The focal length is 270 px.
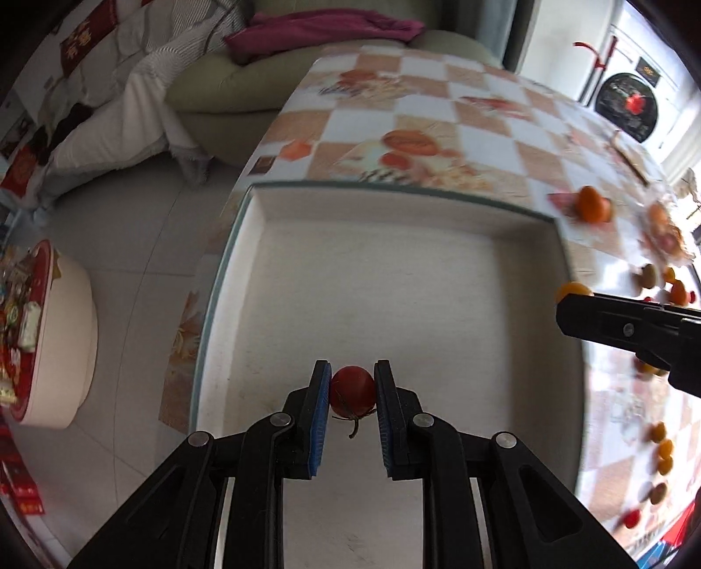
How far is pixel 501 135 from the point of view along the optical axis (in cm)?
22.2

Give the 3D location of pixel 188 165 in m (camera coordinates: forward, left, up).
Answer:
(0.853, 0.671, 0.542)

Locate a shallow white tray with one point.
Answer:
(394, 280)

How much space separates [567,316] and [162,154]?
1.752m

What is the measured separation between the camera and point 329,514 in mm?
115

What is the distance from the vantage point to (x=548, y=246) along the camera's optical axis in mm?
152

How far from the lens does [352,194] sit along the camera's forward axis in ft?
0.522

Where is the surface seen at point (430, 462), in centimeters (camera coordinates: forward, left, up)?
(6.3, -2.1, -4.5)

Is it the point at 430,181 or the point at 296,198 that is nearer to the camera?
the point at 296,198

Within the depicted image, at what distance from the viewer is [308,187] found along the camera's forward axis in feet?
0.510

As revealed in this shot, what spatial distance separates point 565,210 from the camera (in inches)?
7.37

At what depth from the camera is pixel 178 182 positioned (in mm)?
990

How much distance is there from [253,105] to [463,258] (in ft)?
2.425

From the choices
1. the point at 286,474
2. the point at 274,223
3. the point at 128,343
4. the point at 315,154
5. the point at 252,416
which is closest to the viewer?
the point at 286,474

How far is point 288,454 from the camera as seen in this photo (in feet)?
0.225

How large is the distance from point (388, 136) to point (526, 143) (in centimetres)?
16.4

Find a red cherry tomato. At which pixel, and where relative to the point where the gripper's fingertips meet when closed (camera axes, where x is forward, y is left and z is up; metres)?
(353, 391), offset (-0.021, 0.000, -0.004)

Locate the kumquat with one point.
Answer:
[573, 290]

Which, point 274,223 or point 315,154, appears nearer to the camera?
point 274,223

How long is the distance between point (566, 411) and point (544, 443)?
26 millimetres
